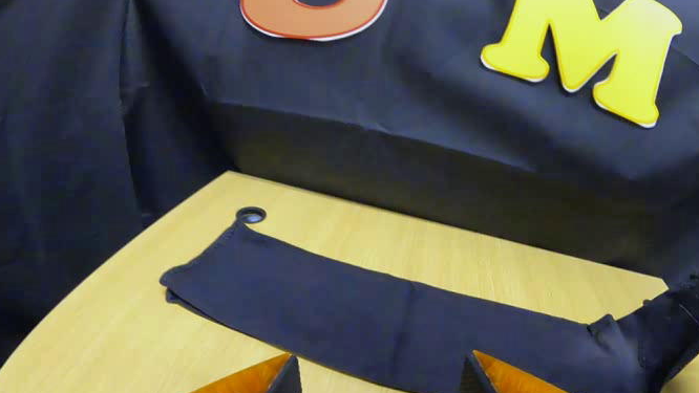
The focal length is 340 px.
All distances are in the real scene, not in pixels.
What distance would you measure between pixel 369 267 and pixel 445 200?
222mm

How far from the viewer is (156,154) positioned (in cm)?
68.6

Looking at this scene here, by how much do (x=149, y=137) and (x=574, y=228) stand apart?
936 mm

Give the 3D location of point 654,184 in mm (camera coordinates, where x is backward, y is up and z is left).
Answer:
(-445, 46, -574)

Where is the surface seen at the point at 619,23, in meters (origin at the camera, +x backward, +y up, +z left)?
(-0.336, 0.339, -0.411)

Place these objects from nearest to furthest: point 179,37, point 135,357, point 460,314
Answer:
point 135,357 → point 460,314 → point 179,37

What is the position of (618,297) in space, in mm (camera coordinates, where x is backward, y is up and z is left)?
(-485, -218, -537)

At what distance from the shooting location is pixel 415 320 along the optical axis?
0.389 m

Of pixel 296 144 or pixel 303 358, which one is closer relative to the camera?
pixel 303 358

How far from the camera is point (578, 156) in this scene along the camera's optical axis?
1.549 feet

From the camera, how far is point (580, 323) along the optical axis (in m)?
0.414

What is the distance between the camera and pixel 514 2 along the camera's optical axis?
0.389 metres

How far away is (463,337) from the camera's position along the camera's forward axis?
0.361 m

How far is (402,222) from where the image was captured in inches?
24.79

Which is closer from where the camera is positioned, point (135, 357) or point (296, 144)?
point (135, 357)

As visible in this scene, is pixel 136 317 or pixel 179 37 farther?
pixel 179 37

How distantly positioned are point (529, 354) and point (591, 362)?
0.312 feet

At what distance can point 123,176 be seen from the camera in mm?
633

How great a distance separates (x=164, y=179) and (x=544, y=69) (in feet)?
2.677

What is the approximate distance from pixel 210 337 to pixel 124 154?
53.7 cm

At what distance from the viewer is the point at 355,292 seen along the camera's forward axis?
1.398ft

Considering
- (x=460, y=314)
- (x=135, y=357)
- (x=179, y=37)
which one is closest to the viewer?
(x=135, y=357)

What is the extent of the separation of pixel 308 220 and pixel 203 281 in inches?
9.47
